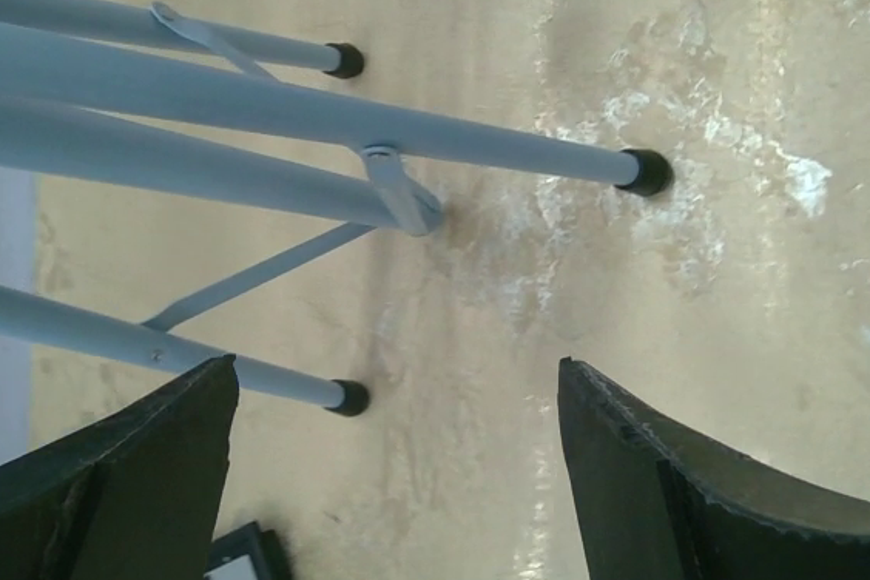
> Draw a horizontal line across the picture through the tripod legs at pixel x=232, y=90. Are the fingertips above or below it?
Below.
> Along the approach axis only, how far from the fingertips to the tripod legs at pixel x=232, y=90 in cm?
About 5.1 centimeters.
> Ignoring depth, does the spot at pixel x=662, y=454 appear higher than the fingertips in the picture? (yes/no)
No.
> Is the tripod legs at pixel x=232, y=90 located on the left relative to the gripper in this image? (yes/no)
Yes.
